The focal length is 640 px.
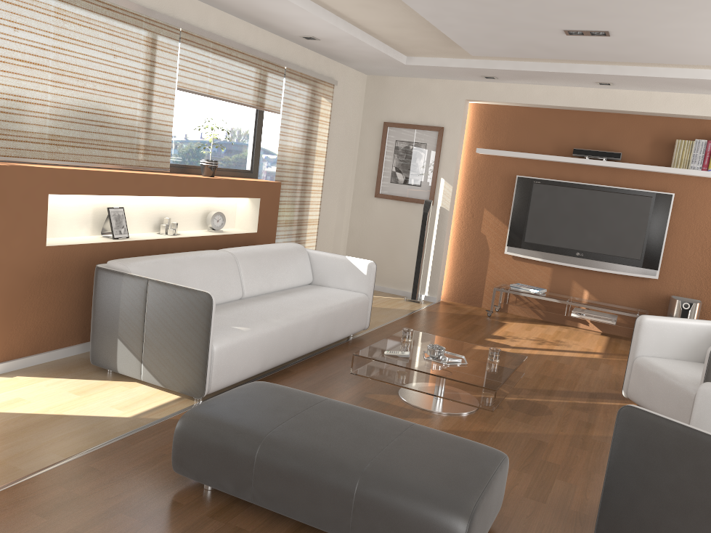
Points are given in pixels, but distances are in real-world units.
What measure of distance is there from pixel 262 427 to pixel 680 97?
553cm

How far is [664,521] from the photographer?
7.69ft

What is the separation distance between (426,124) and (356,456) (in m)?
5.48

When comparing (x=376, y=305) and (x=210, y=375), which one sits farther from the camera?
(x=376, y=305)

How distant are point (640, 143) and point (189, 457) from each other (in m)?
5.76

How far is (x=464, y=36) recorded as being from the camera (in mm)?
4949

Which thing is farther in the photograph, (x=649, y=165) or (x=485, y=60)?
(x=649, y=165)

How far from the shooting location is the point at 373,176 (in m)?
7.67

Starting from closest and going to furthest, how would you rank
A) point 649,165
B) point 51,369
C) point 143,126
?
point 51,369, point 143,126, point 649,165

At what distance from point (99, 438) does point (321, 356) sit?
2.01m

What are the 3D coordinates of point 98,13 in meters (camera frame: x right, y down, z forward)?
(-1.61, -1.58, 4.04)

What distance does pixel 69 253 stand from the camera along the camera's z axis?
13.3 ft

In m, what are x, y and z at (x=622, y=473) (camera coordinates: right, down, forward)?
(1.03, 0.80, 2.47)

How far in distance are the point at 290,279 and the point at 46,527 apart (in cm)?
317

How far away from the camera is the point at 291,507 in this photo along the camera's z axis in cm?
246

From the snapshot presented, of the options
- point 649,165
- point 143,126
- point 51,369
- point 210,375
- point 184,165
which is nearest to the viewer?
point 210,375

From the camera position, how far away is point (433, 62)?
6424 millimetres

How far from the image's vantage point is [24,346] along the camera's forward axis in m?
3.88

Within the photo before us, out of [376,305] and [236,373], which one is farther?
[376,305]

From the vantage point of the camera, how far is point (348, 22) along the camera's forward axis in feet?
17.5

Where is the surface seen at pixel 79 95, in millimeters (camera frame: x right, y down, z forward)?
(-1717, -1064, 4021)

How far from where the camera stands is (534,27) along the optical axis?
4.42m

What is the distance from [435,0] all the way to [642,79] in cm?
271
